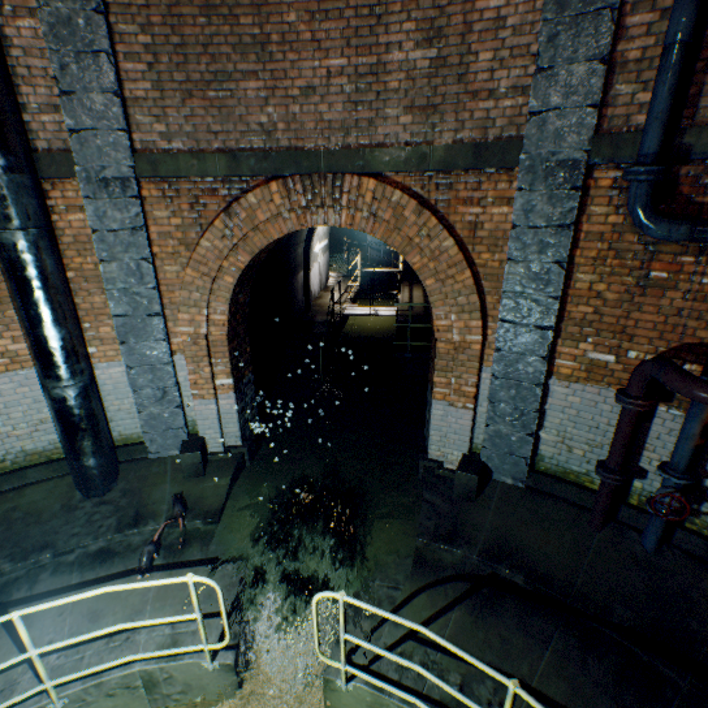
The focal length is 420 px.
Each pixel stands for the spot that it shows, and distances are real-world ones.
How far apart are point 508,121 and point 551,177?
0.84m

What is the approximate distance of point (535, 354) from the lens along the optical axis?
17.7 ft

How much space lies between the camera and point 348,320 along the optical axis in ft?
52.5

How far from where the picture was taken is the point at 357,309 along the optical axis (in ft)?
47.6

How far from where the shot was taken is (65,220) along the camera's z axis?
18.1 ft

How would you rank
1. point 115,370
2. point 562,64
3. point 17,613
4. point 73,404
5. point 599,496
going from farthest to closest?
point 115,370
point 73,404
point 599,496
point 562,64
point 17,613

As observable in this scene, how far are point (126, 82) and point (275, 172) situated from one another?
2.01 m

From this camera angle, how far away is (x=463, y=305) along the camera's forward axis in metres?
5.67

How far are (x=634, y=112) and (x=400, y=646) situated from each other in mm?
5987

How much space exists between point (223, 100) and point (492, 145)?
339 centimetres

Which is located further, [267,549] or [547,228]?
[267,549]

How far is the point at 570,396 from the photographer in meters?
5.50

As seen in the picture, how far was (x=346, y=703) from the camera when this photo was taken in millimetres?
4084

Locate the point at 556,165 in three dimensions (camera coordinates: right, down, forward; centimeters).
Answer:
(218, -202, 470)

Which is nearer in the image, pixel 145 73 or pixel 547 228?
pixel 547 228

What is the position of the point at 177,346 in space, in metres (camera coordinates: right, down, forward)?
(-2.76, -0.10, 6.44)

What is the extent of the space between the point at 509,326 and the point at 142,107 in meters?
5.40

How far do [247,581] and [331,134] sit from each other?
19.1 feet

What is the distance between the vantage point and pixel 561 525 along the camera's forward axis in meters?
5.54

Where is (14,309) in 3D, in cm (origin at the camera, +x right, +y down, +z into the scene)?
(-431, -56, 523)

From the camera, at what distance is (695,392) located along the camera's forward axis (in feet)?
12.3

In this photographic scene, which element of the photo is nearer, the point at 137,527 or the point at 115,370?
the point at 137,527

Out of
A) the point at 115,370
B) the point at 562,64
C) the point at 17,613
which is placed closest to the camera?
the point at 17,613
